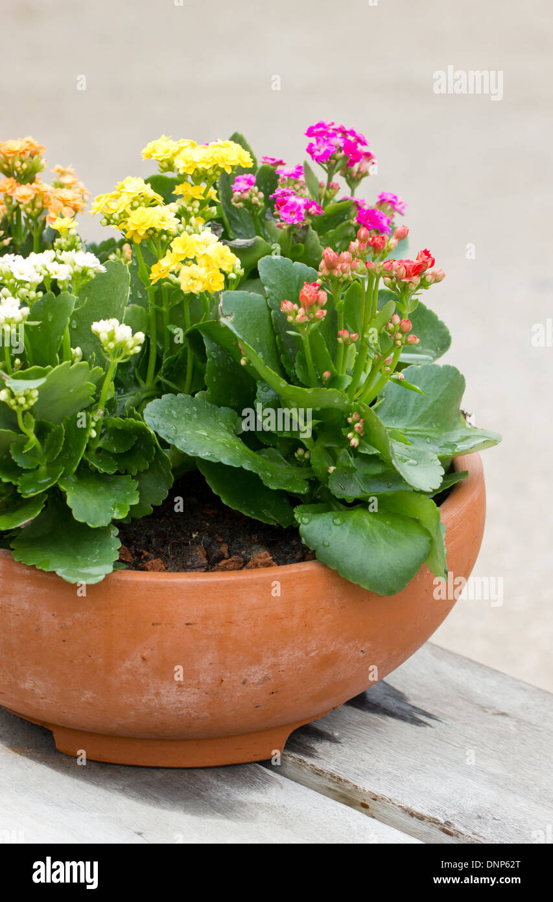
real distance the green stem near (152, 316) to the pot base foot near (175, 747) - 20.2 cm
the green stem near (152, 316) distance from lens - 63.2 cm
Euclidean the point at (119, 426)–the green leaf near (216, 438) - 4.3 cm
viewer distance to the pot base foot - 59.5 cm
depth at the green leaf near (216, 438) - 58.7 cm
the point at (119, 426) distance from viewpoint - 58.3 cm
